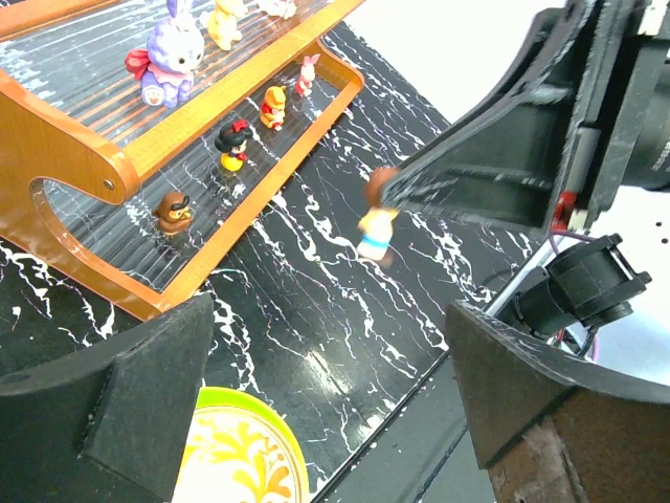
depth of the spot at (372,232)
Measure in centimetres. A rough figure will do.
22 cm
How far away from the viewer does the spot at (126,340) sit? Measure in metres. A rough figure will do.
0.10 m
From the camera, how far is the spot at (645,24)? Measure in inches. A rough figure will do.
6 in
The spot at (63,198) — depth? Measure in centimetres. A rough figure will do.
37 cm
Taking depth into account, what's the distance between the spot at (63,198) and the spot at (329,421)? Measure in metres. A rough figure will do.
0.32 m
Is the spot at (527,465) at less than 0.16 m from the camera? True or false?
true
